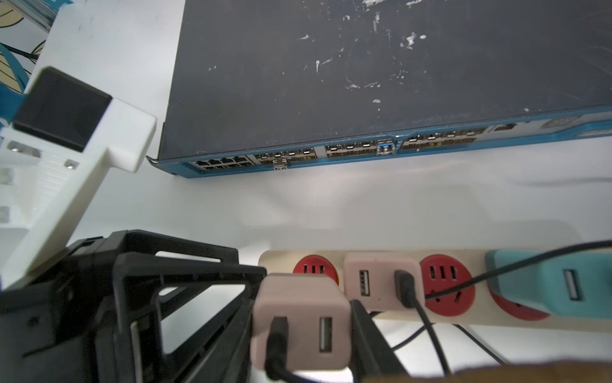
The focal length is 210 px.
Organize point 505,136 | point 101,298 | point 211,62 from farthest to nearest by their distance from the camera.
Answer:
point 211,62
point 505,136
point 101,298

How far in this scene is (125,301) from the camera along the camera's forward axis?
84mm

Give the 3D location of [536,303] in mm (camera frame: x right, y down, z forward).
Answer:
(112, 51, 102)

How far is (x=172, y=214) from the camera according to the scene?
0.811 ft

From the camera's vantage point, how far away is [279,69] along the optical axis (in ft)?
0.690

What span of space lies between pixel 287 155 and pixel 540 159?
214mm

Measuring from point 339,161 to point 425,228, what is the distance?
94mm

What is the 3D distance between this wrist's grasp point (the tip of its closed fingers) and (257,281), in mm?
50

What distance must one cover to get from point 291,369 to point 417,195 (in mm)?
166

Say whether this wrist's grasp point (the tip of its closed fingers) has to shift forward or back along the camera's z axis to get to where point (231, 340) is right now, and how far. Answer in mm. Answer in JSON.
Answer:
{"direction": "back", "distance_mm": 25}

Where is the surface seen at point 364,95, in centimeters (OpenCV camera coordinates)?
(5.4, -7.3, 18.2)

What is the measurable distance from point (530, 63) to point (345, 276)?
0.198m

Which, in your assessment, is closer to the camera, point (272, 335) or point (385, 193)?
point (272, 335)

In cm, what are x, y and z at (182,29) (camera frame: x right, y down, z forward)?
(-14.3, -17.8, 25.8)

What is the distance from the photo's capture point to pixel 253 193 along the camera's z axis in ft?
0.757

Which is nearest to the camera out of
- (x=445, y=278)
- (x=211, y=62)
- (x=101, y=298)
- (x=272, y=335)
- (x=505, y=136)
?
(x=272, y=335)

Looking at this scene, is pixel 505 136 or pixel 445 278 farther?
pixel 505 136

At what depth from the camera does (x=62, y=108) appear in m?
0.096

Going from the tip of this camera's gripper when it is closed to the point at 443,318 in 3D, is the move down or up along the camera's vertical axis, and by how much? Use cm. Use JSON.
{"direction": "down", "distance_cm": 3.1}

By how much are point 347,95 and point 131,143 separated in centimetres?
15.7

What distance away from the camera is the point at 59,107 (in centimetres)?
9.5

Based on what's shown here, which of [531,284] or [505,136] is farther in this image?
[505,136]

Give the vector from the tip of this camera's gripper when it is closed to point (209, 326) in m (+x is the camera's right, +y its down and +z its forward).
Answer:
(-0.050, 0.020, 0.022)

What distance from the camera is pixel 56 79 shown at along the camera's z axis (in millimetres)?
96

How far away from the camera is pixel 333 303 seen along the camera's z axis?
84 millimetres

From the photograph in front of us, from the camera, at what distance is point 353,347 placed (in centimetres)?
8.3

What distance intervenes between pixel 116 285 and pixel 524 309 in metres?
0.220
